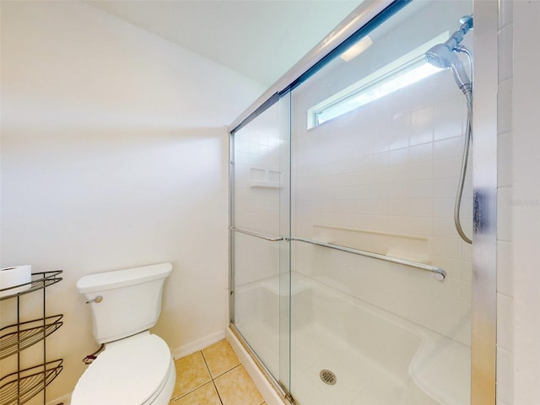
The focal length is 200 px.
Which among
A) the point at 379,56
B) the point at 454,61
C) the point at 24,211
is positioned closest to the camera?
the point at 454,61

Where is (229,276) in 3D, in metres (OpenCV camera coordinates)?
(-0.34, 0.62, 1.64)

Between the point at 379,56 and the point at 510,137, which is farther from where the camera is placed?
the point at 379,56

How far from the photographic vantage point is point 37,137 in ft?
3.35

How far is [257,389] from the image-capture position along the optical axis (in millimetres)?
1186

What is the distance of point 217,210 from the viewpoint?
1.58 metres

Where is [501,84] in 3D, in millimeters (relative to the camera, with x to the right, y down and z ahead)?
(469, -238, 396)

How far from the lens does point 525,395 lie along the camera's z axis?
14.6 inches

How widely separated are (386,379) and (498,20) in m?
1.58

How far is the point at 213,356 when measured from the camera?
4.70 ft

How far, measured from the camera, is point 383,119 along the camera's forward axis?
4.05ft

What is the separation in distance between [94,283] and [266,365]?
1.10 meters

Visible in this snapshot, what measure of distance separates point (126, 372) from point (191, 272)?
0.66 m

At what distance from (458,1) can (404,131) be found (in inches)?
24.1

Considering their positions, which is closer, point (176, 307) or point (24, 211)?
point (24, 211)

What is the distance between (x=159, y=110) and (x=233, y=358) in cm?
184

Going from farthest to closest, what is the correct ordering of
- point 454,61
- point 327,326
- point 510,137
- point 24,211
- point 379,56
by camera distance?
1. point 327,326
2. point 379,56
3. point 24,211
4. point 454,61
5. point 510,137

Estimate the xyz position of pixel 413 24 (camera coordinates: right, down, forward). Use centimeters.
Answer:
(80, -100, 109)

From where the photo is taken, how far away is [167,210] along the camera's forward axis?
137 centimetres

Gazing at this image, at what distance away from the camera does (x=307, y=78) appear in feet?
3.37

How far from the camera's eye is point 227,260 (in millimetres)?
1625

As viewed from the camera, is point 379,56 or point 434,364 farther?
point 379,56

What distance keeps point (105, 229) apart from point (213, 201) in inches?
26.7
